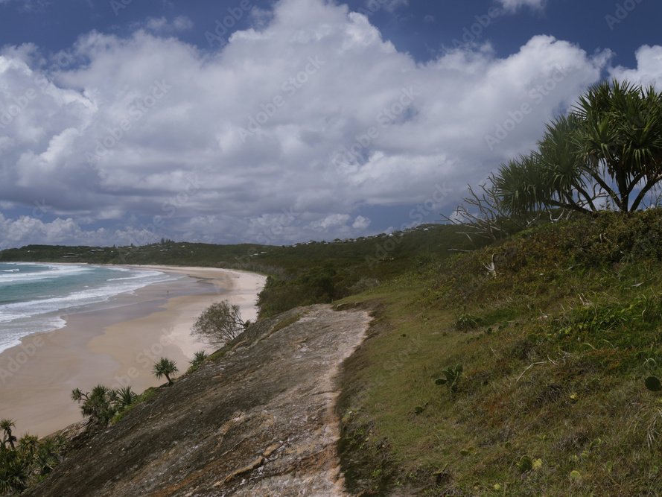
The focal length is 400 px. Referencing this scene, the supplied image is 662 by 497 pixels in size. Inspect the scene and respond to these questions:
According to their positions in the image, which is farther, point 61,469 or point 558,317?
point 61,469

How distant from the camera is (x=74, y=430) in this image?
1332 centimetres

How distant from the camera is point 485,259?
445 inches

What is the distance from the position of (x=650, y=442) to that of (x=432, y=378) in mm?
2992

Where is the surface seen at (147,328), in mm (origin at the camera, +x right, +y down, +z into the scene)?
(-13737, 5964, 29653)

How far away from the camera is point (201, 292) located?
5334cm

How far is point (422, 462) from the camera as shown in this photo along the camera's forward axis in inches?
160

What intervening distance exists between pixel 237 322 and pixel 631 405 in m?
23.8

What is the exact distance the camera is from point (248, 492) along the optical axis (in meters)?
4.75

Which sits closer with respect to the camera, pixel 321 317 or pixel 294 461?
pixel 294 461

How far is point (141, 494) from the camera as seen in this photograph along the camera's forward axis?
5.92 metres

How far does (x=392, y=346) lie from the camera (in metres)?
8.30

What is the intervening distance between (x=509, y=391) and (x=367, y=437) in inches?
70.1

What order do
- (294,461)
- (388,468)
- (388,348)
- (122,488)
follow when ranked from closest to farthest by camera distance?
(388,468) → (294,461) → (122,488) → (388,348)

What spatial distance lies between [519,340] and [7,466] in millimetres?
13523

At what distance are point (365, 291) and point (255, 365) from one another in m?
10.2

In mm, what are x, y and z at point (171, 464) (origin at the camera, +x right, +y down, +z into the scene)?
(-2575, 3488, 6420)

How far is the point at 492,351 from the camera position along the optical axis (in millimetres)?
5521

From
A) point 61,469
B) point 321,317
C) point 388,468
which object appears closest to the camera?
point 388,468

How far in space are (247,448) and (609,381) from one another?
460cm

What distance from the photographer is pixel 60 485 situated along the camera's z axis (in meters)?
8.59

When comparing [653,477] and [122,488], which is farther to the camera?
[122,488]

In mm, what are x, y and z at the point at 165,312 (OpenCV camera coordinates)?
(-15252, 5926, 36658)
